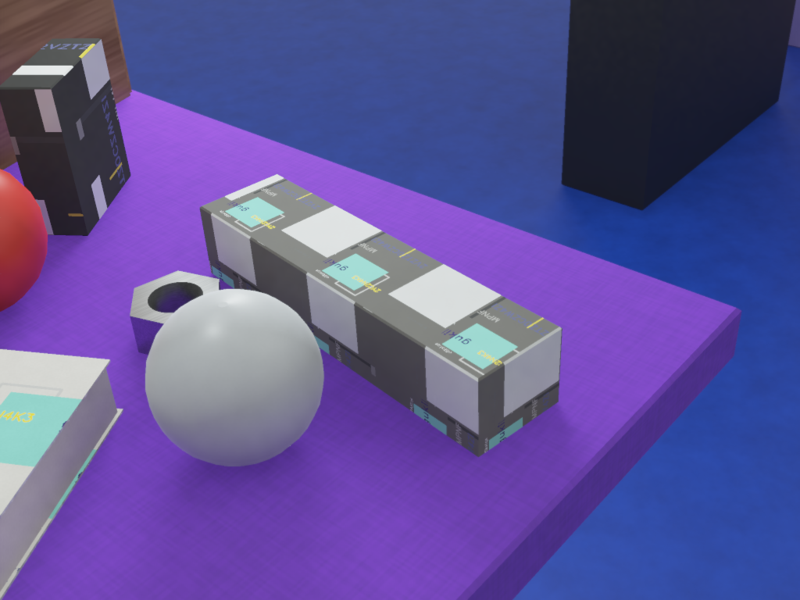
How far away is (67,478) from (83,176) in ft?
0.675

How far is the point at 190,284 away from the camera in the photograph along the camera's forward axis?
1.531 ft

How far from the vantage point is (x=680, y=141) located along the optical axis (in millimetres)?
1993

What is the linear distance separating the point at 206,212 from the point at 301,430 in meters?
0.150

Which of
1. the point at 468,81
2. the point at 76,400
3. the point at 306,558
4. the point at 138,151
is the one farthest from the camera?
the point at 468,81

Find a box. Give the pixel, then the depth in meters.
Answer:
[390, 311], 0.408 meters

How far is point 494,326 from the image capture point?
0.396 m

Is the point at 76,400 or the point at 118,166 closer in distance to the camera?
the point at 76,400

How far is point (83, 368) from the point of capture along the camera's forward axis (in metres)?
0.405

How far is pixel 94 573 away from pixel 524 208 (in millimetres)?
1706

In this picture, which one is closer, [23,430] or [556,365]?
[23,430]

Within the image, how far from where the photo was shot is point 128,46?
2.853m

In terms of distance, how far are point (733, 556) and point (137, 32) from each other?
7.629 ft

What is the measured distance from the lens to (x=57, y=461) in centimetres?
37.8

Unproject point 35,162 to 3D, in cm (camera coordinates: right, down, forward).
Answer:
(-18.7, -7.0, 52.3)

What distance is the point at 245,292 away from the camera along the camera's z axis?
378 millimetres

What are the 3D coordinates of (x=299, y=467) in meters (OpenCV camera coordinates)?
(-0.039, 0.064, 0.392)

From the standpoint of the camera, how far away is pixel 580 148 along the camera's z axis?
1.995 meters
